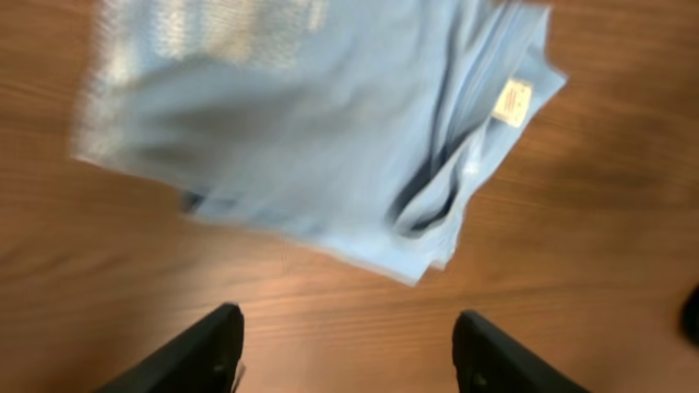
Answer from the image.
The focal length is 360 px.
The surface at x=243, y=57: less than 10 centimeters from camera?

No

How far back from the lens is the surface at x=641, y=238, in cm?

32.9 centimeters

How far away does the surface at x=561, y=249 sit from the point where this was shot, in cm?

31.4 centimeters

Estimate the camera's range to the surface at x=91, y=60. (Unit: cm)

19.6 centimeters

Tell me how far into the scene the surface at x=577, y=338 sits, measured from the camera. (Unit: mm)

362 millimeters

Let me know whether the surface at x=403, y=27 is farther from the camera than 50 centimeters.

No

